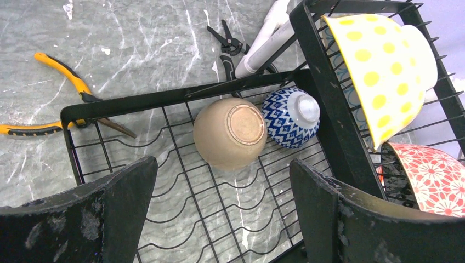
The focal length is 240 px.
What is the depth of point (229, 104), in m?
0.33
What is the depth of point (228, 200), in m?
0.38
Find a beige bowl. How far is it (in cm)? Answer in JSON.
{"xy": [230, 127], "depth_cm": 31.5}
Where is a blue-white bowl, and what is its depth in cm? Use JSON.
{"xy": [291, 108], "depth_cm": 39.3}
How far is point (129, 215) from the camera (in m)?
0.11
